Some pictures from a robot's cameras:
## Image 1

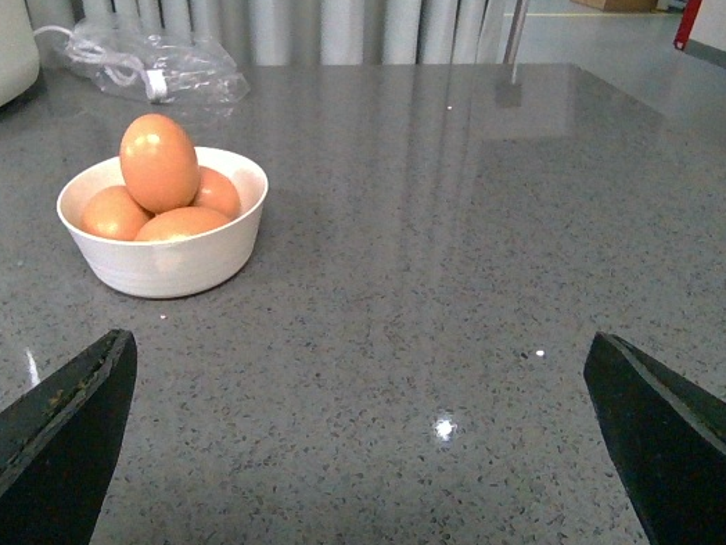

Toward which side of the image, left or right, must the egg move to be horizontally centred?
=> right
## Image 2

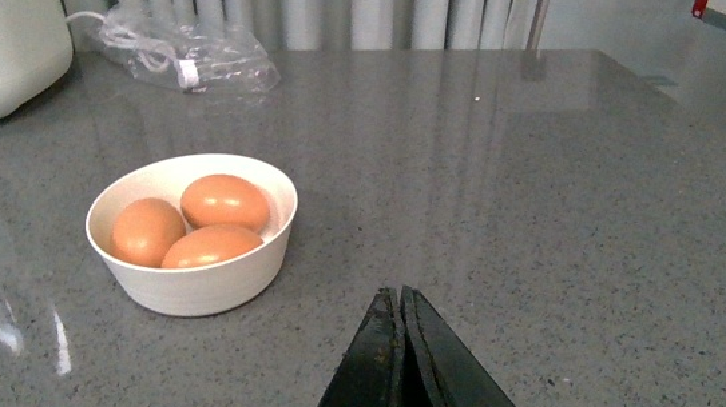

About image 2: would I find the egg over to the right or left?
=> left
